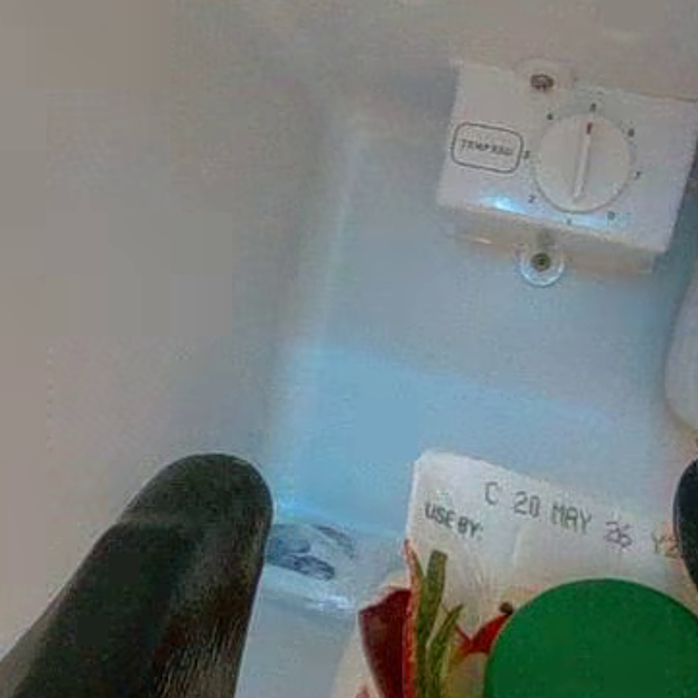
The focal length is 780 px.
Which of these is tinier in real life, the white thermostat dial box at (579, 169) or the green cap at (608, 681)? the green cap
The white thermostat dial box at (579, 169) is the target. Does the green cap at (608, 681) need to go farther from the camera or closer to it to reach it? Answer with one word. farther
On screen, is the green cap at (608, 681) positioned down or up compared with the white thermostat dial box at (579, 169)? down
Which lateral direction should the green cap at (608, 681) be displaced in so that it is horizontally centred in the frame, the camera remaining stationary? left
